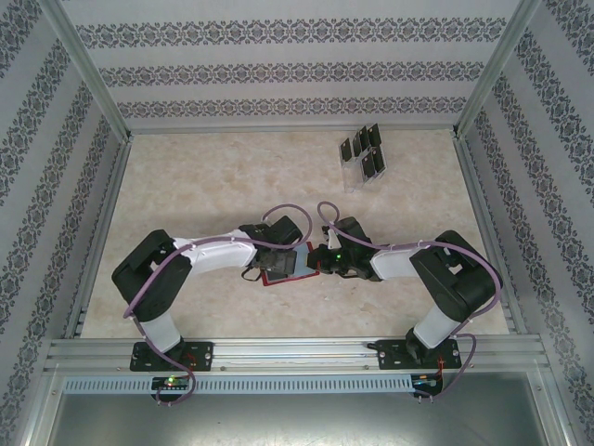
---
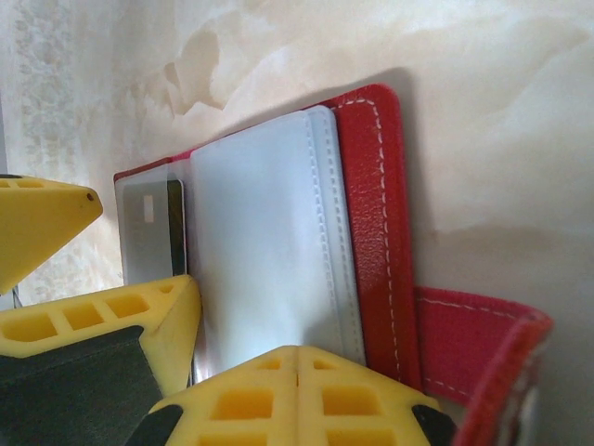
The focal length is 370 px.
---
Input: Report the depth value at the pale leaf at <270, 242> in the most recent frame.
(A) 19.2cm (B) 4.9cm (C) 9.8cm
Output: C
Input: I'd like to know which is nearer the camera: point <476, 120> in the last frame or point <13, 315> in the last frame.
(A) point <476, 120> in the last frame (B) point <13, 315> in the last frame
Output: A
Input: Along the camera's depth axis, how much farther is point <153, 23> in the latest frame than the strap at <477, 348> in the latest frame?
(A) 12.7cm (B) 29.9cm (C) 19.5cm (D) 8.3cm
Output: D
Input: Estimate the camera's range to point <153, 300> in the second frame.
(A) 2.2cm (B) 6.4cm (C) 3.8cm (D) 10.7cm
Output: D
